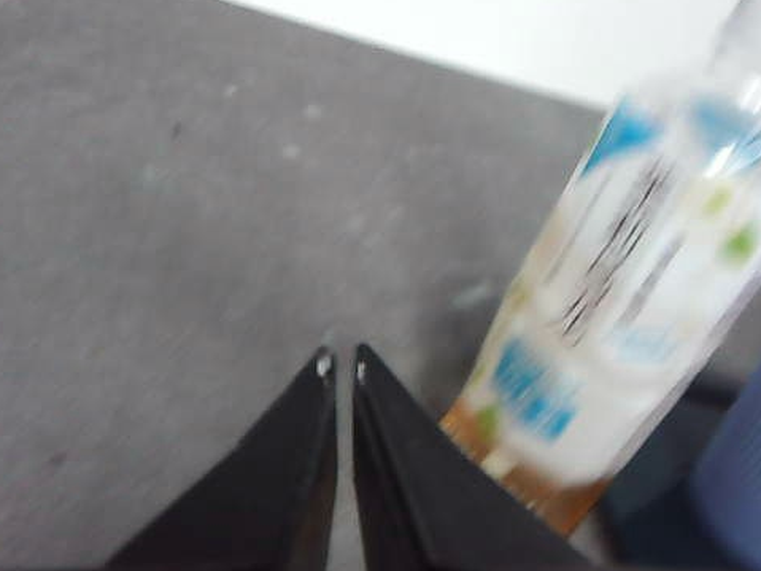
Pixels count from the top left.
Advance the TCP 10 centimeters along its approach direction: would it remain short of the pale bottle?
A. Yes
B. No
B.
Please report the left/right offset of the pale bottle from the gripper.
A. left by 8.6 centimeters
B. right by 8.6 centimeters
B.
